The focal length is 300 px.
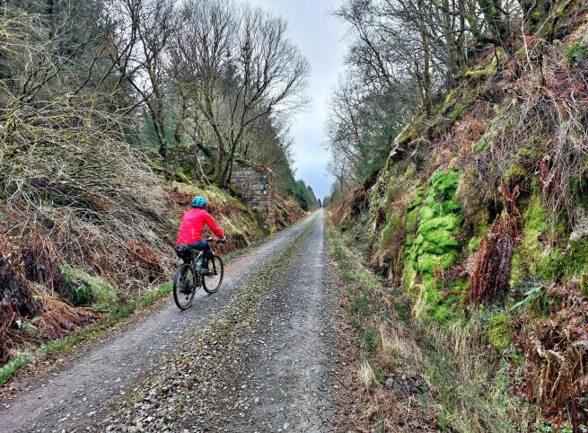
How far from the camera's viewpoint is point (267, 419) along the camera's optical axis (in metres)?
2.60

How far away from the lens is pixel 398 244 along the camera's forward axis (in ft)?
23.8

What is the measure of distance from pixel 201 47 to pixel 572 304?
1724 centimetres

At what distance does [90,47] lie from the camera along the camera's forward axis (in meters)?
10.1

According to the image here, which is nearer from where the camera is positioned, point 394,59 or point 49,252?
point 49,252

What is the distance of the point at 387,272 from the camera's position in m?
7.55

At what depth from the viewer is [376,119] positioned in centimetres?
1570

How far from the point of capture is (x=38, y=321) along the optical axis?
420 cm

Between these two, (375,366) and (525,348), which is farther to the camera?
(375,366)

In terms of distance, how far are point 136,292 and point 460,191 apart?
21.3 feet

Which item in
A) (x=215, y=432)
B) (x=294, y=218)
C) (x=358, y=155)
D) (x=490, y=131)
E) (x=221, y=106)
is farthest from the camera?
(x=294, y=218)

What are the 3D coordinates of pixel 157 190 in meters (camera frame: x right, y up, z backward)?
(-4.16, 0.78, -9.00)

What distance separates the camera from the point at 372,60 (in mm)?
15555

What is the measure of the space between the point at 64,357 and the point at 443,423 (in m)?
4.33

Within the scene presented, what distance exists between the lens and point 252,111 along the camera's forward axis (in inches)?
897

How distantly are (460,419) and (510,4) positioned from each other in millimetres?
8500

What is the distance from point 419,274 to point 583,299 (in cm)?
275

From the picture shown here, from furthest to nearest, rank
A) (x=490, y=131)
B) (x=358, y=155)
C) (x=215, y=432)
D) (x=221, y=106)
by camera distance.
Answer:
(x=358, y=155) → (x=221, y=106) → (x=490, y=131) → (x=215, y=432)

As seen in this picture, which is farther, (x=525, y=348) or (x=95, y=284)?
(x=95, y=284)

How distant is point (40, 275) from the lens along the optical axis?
16.0ft

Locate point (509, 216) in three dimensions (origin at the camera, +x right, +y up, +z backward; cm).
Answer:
(284, 1, -389)

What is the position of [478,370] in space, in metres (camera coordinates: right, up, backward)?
(1.95, -1.62, -3.11)

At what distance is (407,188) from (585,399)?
6803 millimetres
